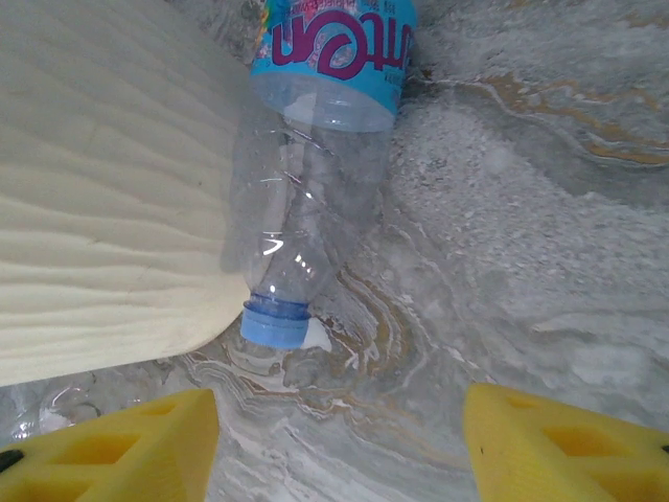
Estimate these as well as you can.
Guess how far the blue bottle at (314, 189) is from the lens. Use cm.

19.7 cm

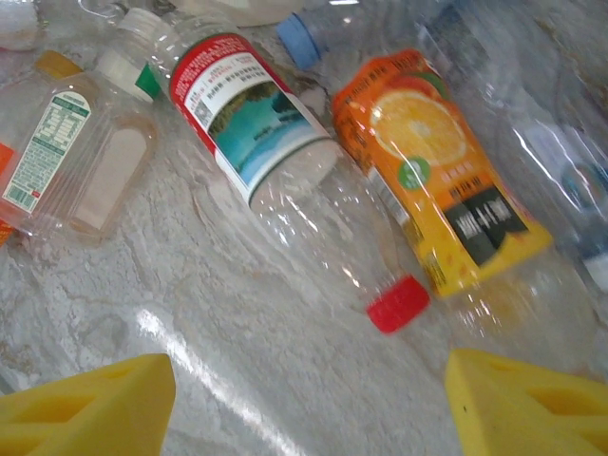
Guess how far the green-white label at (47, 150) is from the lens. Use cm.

22.2 cm

